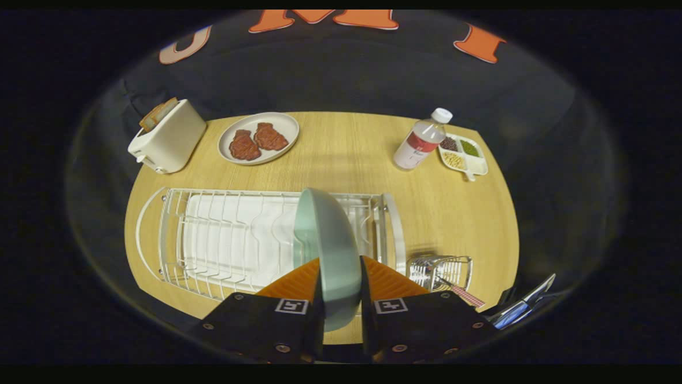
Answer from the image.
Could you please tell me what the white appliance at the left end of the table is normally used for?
Toasting bread
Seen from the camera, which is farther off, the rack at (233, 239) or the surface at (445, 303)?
the rack at (233, 239)
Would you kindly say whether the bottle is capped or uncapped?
Capped
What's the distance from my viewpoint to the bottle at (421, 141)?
290 mm
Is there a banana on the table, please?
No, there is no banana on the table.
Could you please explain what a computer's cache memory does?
It keeps frequently used data close at hand so the computer can access it more quickly.
